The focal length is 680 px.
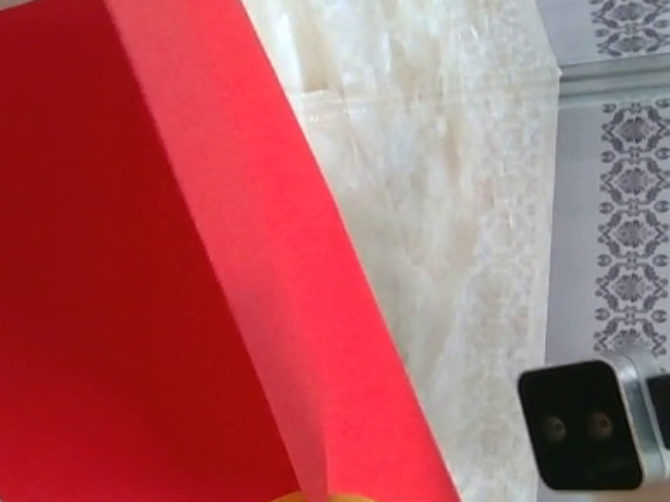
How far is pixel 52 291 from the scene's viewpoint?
0.131 m

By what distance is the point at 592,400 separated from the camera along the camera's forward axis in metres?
0.189

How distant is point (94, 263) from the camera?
0.136 meters

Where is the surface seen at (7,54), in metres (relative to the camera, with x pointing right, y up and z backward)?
(-0.061, 0.037, -0.127)

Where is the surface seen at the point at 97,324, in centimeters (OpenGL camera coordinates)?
(-4.8, -1.5, -13.7)

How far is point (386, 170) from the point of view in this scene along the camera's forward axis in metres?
0.303

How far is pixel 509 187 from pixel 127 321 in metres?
0.428

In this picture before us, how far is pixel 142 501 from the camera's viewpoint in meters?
0.146

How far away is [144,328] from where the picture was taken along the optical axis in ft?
0.468

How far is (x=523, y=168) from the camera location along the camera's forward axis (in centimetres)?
57.3

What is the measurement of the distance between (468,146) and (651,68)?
0.438m

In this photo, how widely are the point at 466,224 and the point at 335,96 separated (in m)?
0.185

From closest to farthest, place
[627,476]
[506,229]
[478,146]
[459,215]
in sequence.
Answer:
[627,476], [459,215], [478,146], [506,229]

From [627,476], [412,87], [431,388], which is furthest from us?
[431,388]

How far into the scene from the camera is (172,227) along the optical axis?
14.6cm

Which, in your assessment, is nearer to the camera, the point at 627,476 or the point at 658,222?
the point at 627,476

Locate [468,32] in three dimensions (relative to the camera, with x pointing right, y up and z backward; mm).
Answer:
(81, 133, -422)

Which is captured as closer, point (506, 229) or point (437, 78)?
point (437, 78)

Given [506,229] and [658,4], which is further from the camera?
[658,4]

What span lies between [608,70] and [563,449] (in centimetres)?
66.6

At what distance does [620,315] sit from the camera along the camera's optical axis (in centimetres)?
72.6

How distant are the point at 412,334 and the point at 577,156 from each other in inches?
20.73

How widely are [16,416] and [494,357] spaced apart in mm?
395
